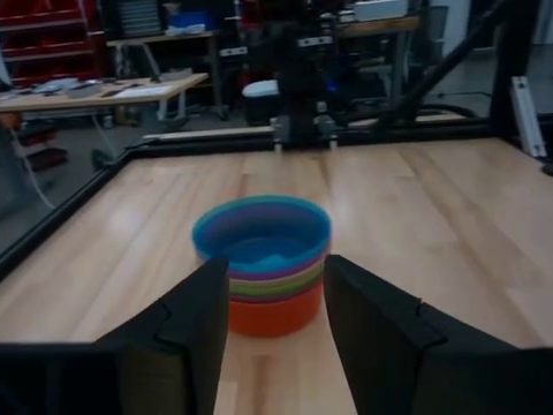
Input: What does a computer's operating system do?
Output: It manages the computer's hardware and lets other programs run on it.
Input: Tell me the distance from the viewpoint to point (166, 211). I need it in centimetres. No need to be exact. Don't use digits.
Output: Fifty-five centimetres
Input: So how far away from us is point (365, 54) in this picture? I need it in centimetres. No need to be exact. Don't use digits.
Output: Two hundred ninety-four centimetres
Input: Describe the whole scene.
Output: A gripper with two dark fingers faces a stack of colourful bowls, blue on top and orange at the bottom, on a light wooden table. A black frame runs along the table's edges. Behind it is a dim, cluttered workspace with desks, papers and red shelving on the left.
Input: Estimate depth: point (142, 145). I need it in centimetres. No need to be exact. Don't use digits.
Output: Eighty-one centimetres
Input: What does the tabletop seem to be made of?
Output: Light-coloured wood
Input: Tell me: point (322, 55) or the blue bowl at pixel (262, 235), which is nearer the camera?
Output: The blue bowl at pixel (262, 235)
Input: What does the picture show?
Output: A stack of colourful bowls sits on a wooden table in front of a robot gripper's two dark fingers.
